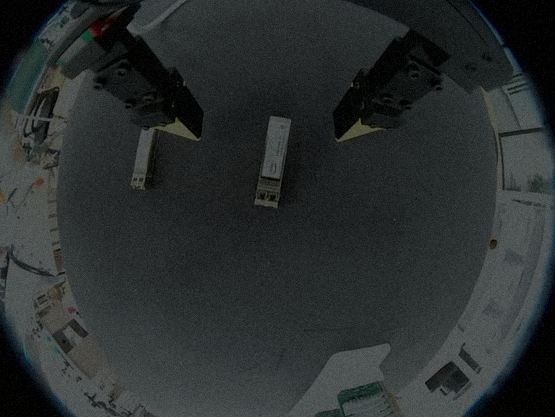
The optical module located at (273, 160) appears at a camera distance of 107 millimetres.
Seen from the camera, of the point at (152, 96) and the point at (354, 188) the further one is the point at (354, 188).
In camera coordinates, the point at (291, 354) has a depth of 132 millimetres.
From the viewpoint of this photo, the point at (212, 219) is 120 millimetres away.
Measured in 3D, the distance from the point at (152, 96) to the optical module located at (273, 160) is 76 millimetres.
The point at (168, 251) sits 123 millimetres from the camera.
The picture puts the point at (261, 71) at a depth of 108 millimetres.
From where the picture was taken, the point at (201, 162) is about 116 millimetres away.
